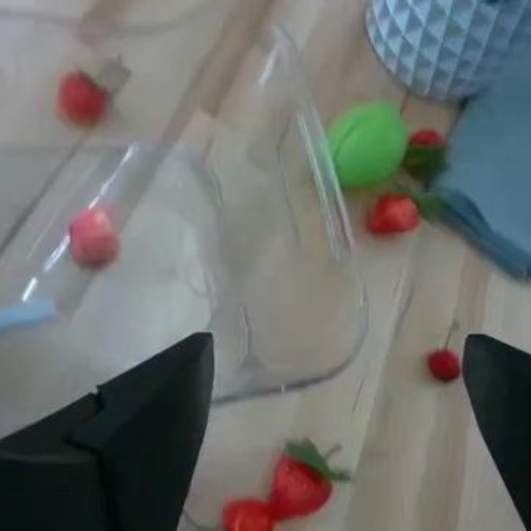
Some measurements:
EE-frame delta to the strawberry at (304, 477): Left by 0.007m, down by 0.122m and forward by 0.091m
